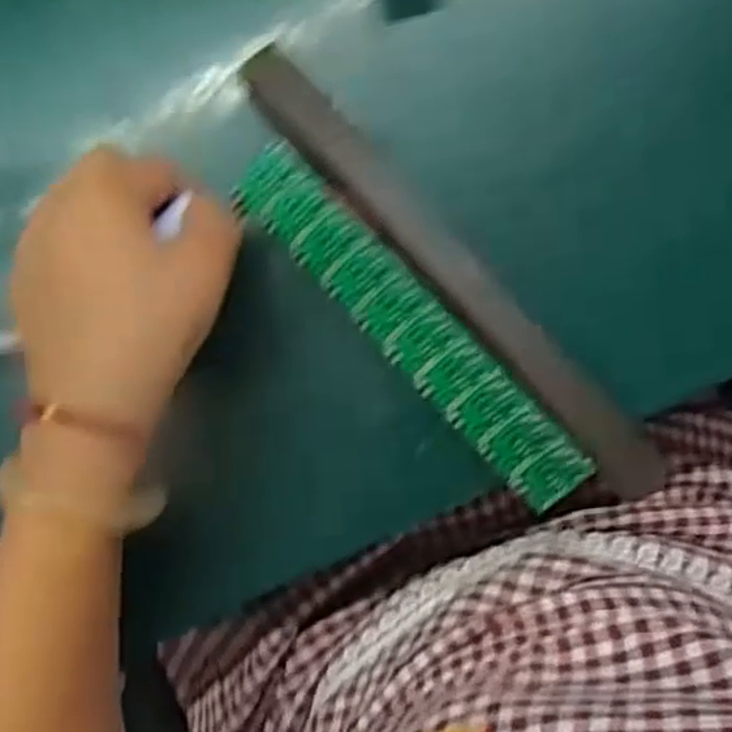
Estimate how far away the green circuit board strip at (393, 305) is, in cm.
33.5
